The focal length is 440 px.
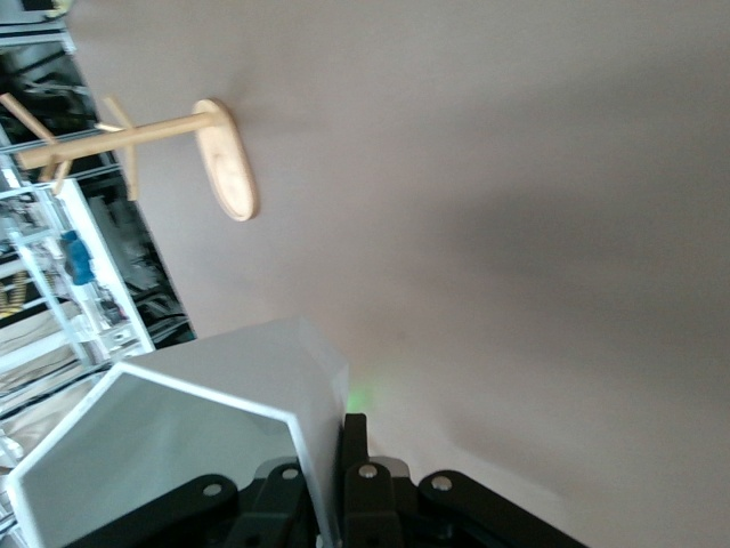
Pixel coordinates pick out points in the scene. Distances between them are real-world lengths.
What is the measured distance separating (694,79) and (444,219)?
9.74 inches

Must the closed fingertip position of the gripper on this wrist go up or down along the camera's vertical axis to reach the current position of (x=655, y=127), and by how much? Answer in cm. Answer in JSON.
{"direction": "up", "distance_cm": 16.2}

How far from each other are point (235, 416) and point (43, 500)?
0.251 feet

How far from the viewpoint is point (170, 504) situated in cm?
10.3

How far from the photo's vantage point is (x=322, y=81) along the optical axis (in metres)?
0.53

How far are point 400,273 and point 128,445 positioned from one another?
0.45m

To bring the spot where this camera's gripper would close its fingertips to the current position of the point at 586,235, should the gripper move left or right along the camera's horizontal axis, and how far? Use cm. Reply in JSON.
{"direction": "right", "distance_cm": 19.5}

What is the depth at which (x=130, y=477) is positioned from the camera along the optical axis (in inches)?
6.20

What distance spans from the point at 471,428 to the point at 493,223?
12.27 inches

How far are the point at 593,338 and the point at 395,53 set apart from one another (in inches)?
13.16

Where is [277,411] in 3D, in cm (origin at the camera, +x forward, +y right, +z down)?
(12.2, -2.5, 3.7)

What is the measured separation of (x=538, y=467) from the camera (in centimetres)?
53.6

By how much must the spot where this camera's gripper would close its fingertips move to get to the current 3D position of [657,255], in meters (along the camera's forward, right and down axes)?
(0.172, 0.233, -0.076)

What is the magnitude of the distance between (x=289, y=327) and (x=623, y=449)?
0.40 m

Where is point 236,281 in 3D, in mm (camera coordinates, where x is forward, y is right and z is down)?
(1033, -307, 13)

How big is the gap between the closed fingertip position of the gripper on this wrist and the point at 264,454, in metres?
0.05

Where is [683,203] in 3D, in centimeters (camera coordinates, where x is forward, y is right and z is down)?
(30.9, 22.3, -5.1)

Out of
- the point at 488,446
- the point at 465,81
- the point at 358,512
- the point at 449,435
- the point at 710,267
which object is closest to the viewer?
the point at 358,512

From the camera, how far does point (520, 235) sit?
418 mm

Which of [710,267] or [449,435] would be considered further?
[449,435]

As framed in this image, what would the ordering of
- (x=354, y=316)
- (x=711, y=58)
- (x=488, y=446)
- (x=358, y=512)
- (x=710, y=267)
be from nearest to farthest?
(x=358, y=512) < (x=711, y=58) < (x=710, y=267) < (x=488, y=446) < (x=354, y=316)

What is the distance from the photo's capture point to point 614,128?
320 mm

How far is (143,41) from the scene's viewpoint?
849mm

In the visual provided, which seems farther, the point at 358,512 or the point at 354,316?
the point at 354,316

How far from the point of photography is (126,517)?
0.325ft

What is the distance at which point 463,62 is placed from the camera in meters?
0.39

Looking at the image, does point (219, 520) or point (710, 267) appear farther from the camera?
point (710, 267)
